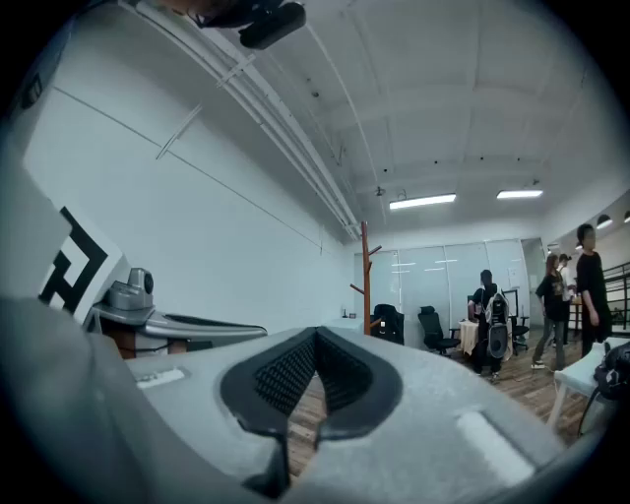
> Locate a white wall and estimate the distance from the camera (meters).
227,207, 1.21 m
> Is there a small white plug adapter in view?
no
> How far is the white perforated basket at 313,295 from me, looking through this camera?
There isn't a white perforated basket in this view.
